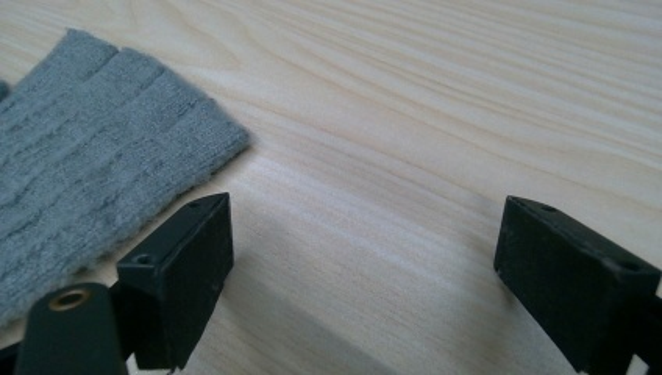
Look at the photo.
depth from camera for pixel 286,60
About 14.5 centimeters.
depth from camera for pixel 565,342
About 6.7 centimeters.
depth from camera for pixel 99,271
About 10.1 centimeters.
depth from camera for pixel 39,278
About 9.3 centimeters.
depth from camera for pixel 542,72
About 14.1 centimeters.
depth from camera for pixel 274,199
About 11.3 centimeters.
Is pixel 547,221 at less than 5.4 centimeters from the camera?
No.
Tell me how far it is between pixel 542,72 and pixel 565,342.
About 11.6 centimeters.
